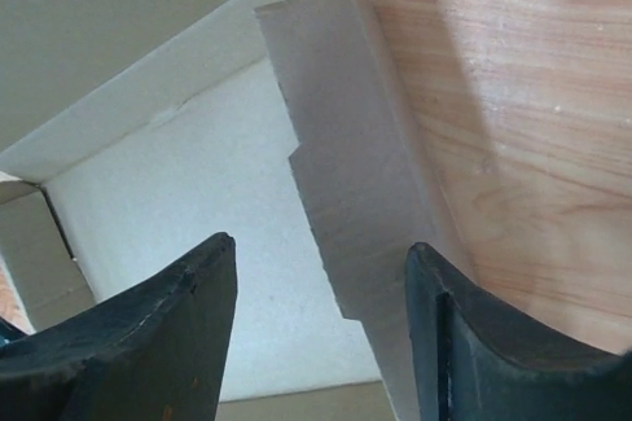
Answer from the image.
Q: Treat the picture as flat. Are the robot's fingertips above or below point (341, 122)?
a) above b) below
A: b
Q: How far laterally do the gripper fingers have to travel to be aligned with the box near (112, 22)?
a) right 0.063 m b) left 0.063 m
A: b
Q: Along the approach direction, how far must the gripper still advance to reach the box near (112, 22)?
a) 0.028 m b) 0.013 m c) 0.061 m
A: c
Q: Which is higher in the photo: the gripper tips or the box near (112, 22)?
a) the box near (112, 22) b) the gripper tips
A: a
